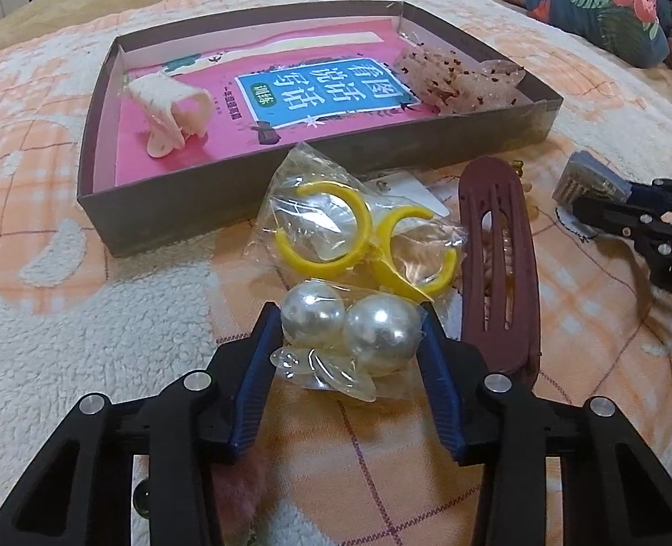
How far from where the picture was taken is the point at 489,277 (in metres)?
0.139

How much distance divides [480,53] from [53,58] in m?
0.480

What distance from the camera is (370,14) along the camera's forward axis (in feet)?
1.010

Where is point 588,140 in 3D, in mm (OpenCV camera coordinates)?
(209, -102, 234)

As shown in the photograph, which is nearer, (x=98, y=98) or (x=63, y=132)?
(x=98, y=98)

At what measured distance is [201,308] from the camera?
0.135 metres

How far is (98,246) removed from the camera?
0.153m

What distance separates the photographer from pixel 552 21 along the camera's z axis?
1.666 feet

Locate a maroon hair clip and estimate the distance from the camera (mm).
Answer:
[497, 264], 137 mm

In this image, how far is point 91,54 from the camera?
11.08 inches

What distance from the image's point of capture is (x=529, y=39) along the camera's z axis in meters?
0.387

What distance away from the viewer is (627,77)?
0.372 metres

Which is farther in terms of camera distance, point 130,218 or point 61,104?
point 61,104

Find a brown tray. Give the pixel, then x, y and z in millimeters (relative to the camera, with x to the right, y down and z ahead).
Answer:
(156, 208), at (-75, -25, 138)

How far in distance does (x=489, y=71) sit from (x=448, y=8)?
12.84 inches

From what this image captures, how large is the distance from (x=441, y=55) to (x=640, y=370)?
0.252 meters

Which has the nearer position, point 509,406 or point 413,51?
point 509,406

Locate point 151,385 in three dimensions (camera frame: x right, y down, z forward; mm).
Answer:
(-65, 42, 114)

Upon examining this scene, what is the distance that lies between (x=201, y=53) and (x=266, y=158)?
0.221 m

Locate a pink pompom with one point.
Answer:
(240, 494)
